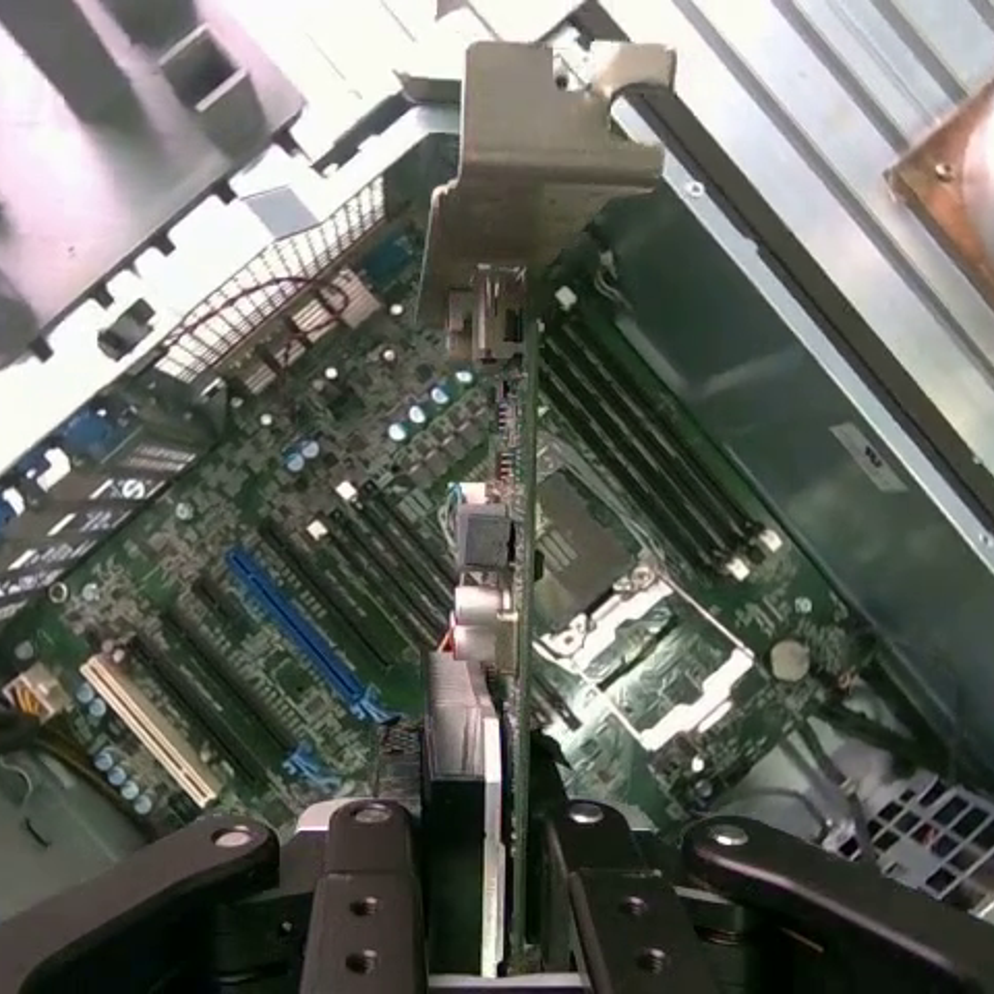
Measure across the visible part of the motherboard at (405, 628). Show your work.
True size ≈ 32.0 cm
Edge pixels: (151, 827), (685, 410)
Size in pixels = √((685 - 151)² + (827 - 410)²) = 678 px
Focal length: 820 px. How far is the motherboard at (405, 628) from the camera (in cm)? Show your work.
Distance = focal length · true size / size in pixels = 820 · 32.0 / 678 = 38.7 cm
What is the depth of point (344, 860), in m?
0.09
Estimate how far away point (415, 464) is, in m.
0.39
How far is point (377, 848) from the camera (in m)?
0.10
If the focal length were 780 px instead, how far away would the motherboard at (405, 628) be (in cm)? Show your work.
Distance = focal length · true size / size in pixels = 780 · 32.0 / 678 = 36.8 cm
